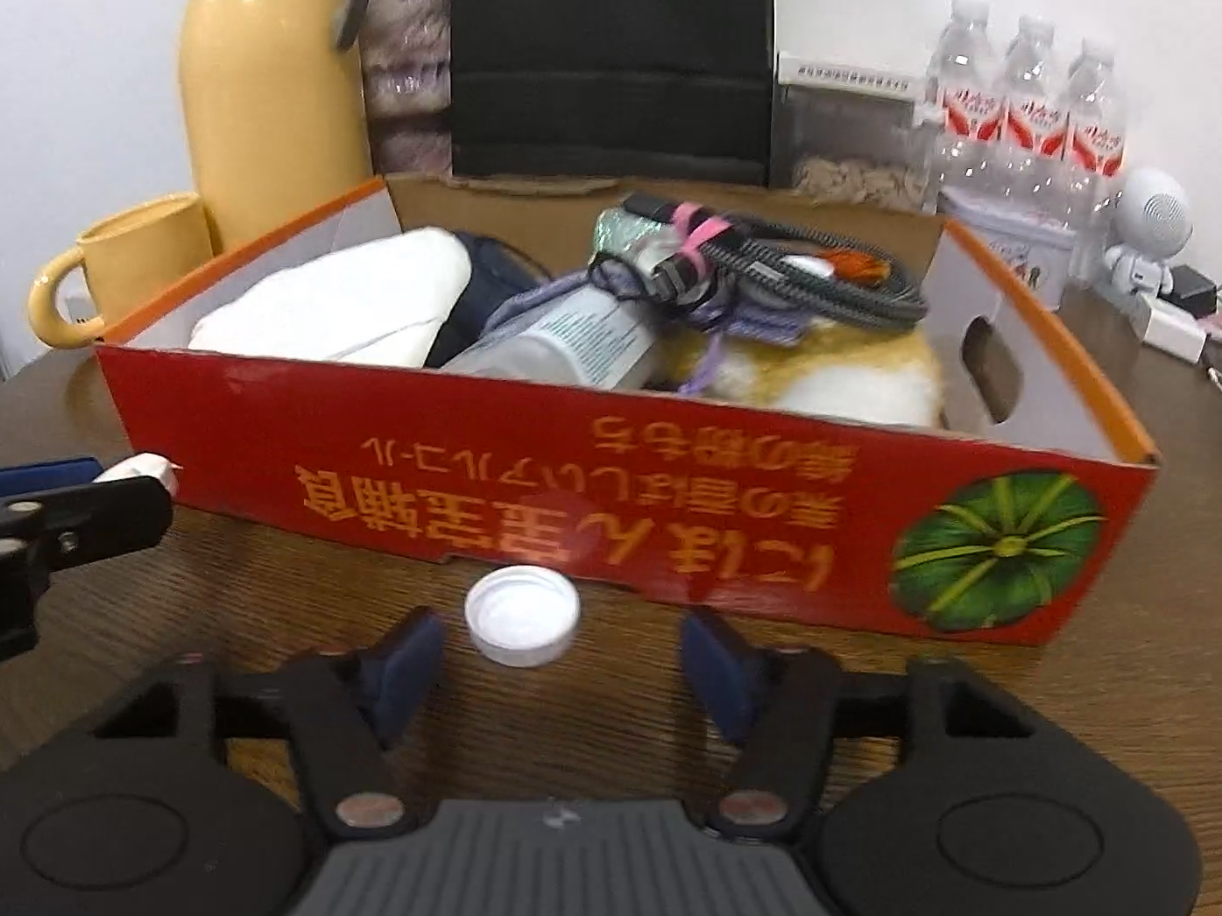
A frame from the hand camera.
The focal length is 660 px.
the white round cap at (520, 610) - width ... 3.0 cm.
